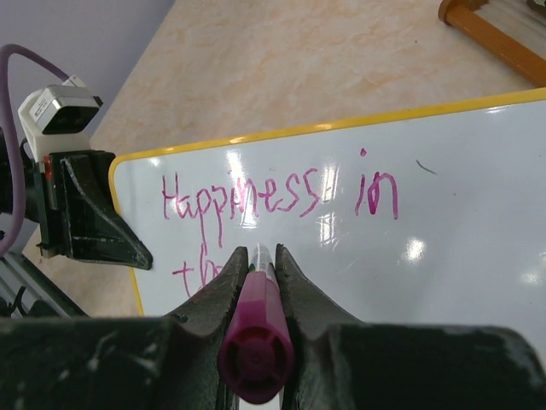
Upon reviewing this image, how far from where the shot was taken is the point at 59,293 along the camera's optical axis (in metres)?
0.56

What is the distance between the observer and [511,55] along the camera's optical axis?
33.6cm

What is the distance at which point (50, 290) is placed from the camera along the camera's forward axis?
570 millimetres

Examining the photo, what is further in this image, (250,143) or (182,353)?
(250,143)

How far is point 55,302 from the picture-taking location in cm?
54.1

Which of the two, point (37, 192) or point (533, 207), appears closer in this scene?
point (533, 207)

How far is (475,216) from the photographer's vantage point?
0.18 meters

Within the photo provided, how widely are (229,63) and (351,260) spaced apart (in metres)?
0.48

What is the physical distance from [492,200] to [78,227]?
1.091 feet

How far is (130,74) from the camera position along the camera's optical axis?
74.1 cm

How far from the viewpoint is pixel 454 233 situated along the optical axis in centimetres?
18.7

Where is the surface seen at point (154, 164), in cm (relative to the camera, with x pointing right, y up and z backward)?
(-10.0, 3.7, -28.4)

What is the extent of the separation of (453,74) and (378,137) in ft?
0.85

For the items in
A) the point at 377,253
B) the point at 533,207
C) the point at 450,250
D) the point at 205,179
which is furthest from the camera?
the point at 205,179

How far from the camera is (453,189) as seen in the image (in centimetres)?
18.3

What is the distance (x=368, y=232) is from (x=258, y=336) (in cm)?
15.5

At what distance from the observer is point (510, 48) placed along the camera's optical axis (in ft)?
1.11

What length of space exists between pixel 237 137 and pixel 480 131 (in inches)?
5.90

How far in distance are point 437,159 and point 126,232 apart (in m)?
0.26

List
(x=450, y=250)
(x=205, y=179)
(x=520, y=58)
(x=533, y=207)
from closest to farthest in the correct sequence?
1. (x=533, y=207)
2. (x=450, y=250)
3. (x=205, y=179)
4. (x=520, y=58)

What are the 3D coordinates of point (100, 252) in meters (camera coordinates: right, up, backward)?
(-0.169, -0.044, -0.325)

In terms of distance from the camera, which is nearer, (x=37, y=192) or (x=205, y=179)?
(x=205, y=179)

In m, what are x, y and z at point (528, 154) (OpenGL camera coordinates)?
(0.127, 0.027, -0.164)
